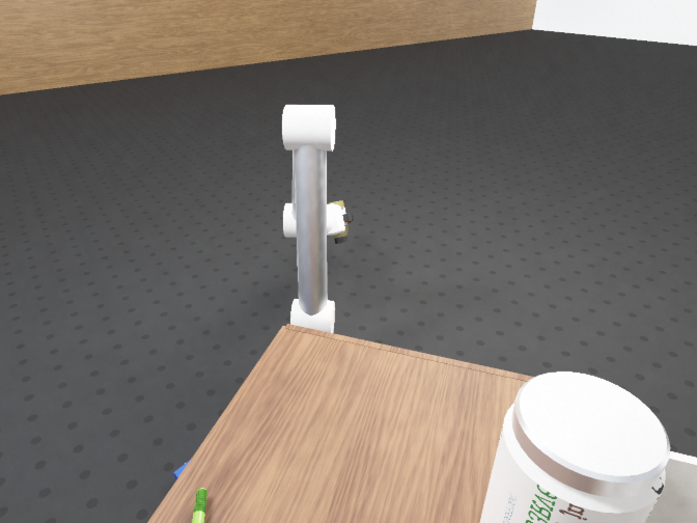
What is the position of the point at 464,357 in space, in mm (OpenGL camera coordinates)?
(214, -179, -951)

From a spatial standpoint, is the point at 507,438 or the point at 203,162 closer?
the point at 507,438

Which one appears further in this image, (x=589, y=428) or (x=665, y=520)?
(x=665, y=520)

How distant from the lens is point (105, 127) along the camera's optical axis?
2.280m

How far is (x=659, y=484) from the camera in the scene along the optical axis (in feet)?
0.835

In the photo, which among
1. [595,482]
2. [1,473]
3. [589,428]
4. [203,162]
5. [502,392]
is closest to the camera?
[595,482]

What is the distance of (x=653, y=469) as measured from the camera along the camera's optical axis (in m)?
0.241

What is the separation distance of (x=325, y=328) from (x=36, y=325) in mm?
653

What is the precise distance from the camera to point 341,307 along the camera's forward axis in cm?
108.1

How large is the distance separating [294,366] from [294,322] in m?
0.321

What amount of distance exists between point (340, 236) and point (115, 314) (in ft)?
1.710

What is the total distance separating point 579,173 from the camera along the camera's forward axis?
1760 mm

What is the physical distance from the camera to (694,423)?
0.827m

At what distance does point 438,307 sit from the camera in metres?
1.085

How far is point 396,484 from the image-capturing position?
1.214 ft

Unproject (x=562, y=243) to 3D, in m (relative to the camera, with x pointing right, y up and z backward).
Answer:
(0.550, 0.046, -1.335)

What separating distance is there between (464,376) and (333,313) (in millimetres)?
380
